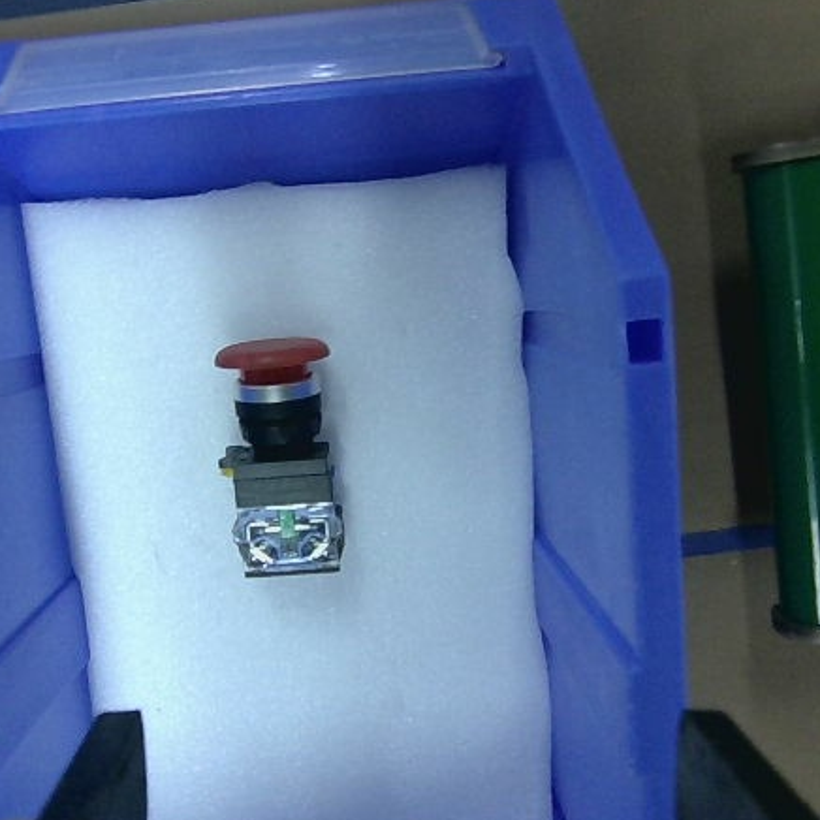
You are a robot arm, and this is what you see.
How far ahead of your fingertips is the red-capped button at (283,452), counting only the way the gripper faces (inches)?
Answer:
Projected onto the approach axis, the distance from the fingertips to the red-capped button at (283,452) comes to 5.0 in.
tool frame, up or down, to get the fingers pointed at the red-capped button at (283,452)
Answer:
In the gripper's own frame, pointing straight at the red-capped button at (283,452) requires the gripper to move up.
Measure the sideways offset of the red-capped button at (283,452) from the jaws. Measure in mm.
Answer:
The side-to-side move that centers the gripper on the red-capped button at (283,452) is 35 mm left.
